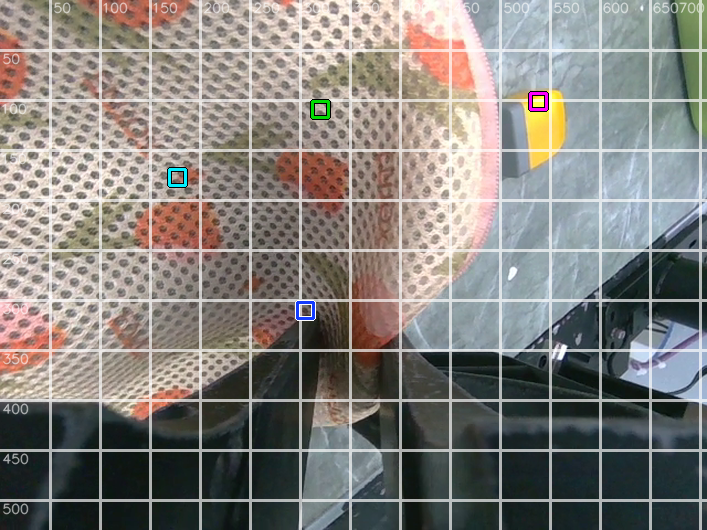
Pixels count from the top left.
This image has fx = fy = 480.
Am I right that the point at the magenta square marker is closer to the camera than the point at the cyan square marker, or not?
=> No.
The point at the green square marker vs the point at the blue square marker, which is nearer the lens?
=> The point at the green square marker.
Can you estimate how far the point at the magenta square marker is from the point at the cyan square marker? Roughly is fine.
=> Approx. 22 centimeters.
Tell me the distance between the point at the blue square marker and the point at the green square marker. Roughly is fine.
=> Approx. 6 centimeters.
